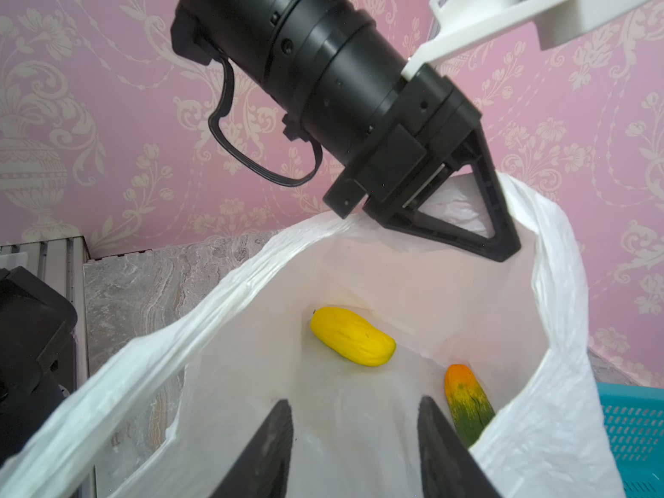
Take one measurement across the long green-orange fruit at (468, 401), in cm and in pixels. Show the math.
Real size ≈ 4.7 cm
Edges: (450, 410), (485, 394)
Size in pixels = √((485 - 450)² + (410 - 394)²) = 38 px
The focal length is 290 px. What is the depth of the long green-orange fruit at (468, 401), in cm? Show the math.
Distance = focal length · real size / size in pixels = 290 · 4.7 / 38 = 35.9 cm
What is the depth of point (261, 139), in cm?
58.1
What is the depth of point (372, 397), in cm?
36.9
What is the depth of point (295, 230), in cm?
17.3
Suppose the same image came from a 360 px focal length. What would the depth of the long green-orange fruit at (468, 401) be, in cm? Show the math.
Distance = focal length · real size / size in pixels = 360 · 4.7 / 38 = 44.5 cm
